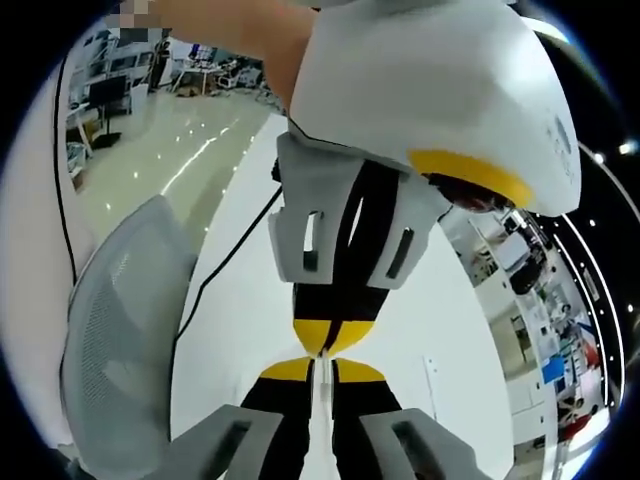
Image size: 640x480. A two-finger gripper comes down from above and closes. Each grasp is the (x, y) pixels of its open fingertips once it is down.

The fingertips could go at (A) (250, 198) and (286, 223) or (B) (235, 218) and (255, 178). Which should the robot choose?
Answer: A

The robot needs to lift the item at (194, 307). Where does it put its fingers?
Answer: [[221, 179], [276, 214]]

